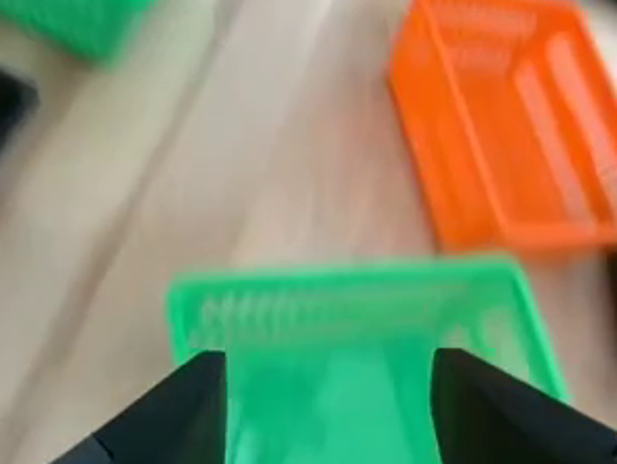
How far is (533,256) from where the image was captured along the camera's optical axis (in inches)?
13.80

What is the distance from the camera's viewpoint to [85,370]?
252mm

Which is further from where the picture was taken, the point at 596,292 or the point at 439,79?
the point at 596,292

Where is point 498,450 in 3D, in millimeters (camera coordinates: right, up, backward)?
(23, -26, -83)

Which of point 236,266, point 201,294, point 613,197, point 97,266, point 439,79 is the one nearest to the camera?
point 201,294

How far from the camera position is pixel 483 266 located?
27.8cm

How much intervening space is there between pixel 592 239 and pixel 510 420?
0.870 ft

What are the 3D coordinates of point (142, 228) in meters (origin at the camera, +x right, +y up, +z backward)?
(-0.072, 0.001, -0.289)

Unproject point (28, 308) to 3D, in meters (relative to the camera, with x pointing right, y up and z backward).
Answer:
(-0.108, -0.030, -0.254)

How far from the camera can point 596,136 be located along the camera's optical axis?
0.377 m

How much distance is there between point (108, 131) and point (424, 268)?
0.501ft

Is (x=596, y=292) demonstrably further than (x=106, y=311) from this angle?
Yes

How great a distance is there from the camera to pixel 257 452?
0.264 m

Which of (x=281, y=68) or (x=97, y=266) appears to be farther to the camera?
(x=281, y=68)

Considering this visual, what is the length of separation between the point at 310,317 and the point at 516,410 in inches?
7.44

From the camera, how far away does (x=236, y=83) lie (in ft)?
1.144

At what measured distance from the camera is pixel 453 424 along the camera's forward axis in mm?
96

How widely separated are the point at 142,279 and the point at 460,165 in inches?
6.06

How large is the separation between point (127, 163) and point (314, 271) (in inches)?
4.33

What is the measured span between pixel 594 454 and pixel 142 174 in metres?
0.258

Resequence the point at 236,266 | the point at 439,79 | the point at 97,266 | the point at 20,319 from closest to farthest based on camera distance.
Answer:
the point at 20,319, the point at 97,266, the point at 236,266, the point at 439,79

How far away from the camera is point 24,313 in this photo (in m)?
0.252

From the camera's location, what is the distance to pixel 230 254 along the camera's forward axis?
30.0 centimetres
